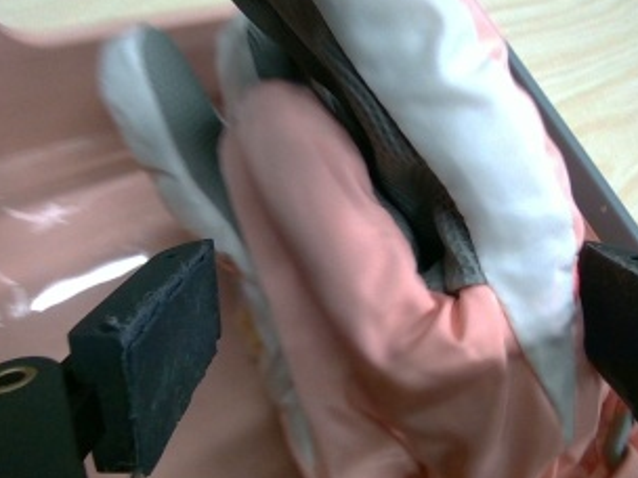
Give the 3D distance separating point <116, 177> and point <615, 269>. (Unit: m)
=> 0.182 metres
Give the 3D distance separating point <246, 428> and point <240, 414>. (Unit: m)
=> 0.006 metres
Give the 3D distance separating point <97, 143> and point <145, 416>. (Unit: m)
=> 0.151 metres
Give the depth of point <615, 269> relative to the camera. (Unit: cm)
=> 7.8 centimetres
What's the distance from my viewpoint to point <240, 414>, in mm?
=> 175 millimetres
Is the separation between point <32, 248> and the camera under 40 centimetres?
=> yep
